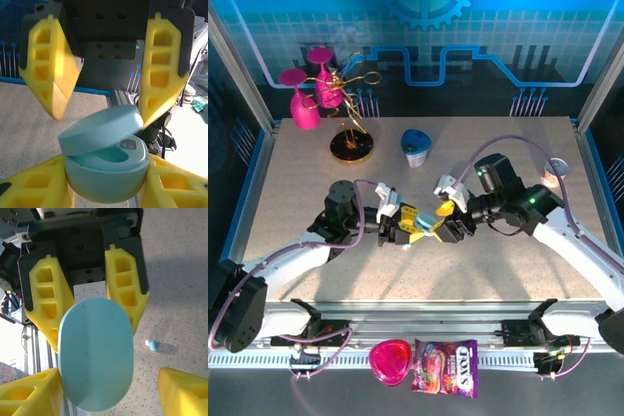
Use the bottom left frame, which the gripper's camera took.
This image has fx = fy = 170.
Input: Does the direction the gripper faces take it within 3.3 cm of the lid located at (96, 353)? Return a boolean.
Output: True
